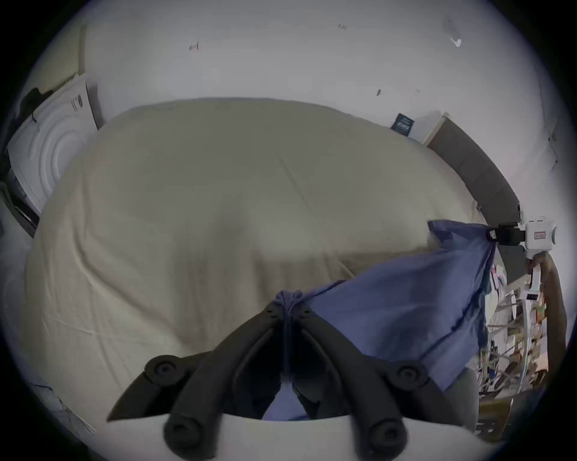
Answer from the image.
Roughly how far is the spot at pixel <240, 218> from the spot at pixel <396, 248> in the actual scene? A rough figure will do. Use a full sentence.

A string stretched from the spot at pixel <240, 218> to the spot at pixel <396, 248> would measure 12in.

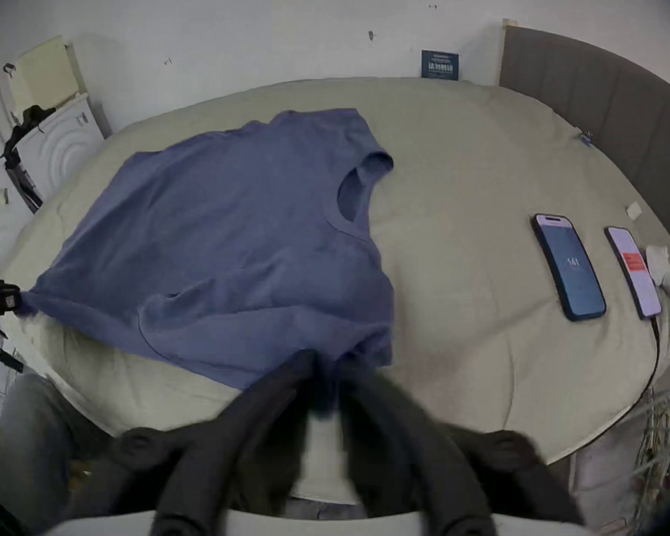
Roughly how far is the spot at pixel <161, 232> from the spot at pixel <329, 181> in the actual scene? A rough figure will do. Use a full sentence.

A string stretched from the spot at pixel <161, 232> to the spot at pixel <329, 181> would measure 9in.

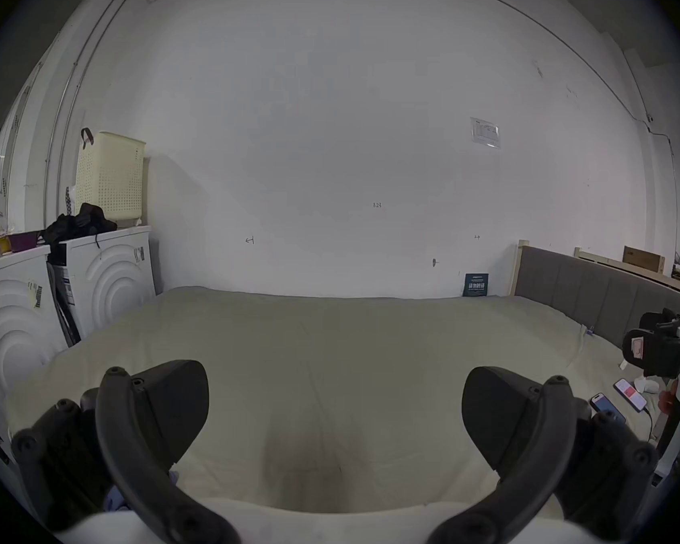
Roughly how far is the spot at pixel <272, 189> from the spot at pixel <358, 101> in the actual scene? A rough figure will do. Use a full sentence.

A string stretched from the spot at pixel <272, 189> to the spot at pixel <358, 101> would measure 25in.

